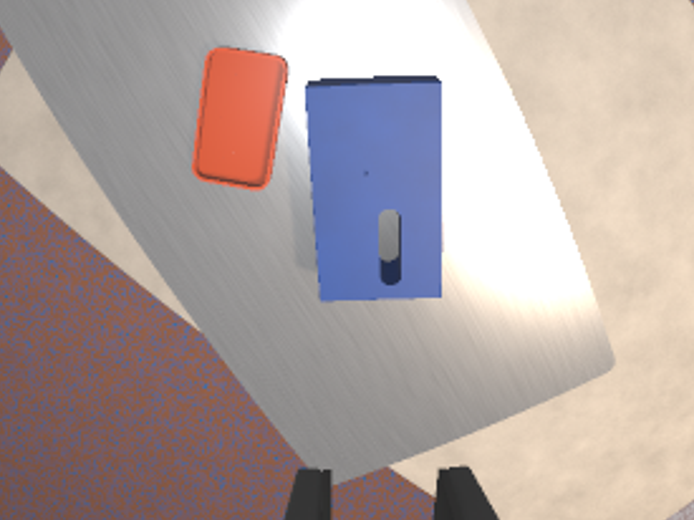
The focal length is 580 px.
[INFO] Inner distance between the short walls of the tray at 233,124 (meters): 0.109
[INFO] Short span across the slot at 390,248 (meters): 0.018
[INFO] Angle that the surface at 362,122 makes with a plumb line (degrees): 90
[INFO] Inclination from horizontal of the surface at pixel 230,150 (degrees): 0
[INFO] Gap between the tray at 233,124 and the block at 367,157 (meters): 0.018
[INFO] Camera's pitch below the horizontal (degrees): 65
